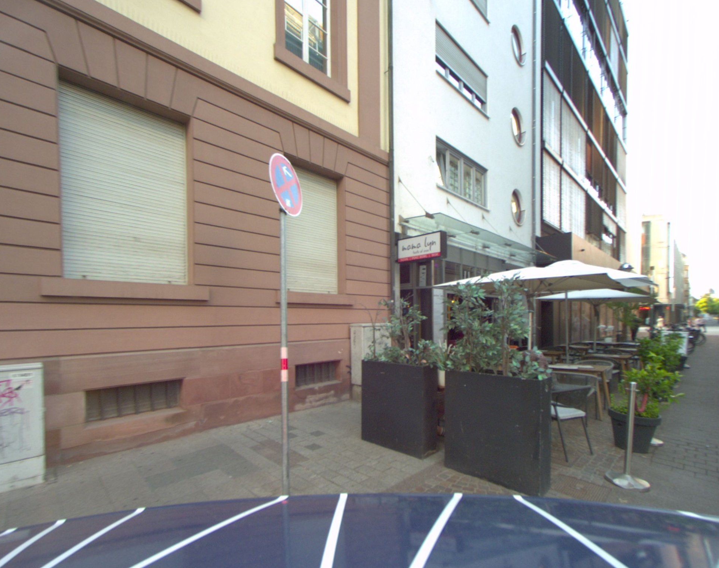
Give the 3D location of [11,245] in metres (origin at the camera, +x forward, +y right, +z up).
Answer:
(3.10, -3.28, 0.36)

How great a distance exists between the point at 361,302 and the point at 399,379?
2.90 metres

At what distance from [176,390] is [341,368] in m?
2.75

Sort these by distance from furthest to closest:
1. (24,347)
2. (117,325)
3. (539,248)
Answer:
1. (539,248)
2. (117,325)
3. (24,347)

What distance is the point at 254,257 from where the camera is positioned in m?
4.91

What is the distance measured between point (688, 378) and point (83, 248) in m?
13.9

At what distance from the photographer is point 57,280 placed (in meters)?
3.49

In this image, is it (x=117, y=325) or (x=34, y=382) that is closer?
(x=34, y=382)

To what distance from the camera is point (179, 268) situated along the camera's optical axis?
14.4 feet

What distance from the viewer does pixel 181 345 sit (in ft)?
13.3

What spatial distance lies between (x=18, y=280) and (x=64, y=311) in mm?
444

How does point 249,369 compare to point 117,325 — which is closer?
point 117,325

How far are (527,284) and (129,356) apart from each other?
5.59 metres

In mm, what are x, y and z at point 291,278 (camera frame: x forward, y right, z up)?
(5639, -1142, 78)

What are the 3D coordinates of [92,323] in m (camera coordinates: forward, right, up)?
(3.45, -2.85, -0.42)

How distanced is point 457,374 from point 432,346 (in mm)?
5114

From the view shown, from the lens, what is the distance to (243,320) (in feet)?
15.4

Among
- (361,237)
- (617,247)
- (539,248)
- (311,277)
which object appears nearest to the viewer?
(311,277)

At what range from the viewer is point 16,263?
312 centimetres

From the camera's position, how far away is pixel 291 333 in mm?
5268

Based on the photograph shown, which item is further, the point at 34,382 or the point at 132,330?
the point at 132,330

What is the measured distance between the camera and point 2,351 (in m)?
2.95

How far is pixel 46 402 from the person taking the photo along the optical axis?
3058mm
